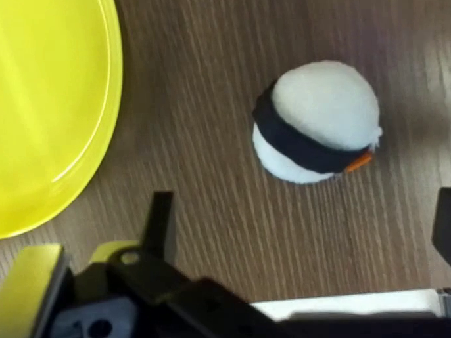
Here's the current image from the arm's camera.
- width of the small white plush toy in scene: 5cm
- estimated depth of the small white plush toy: 17cm
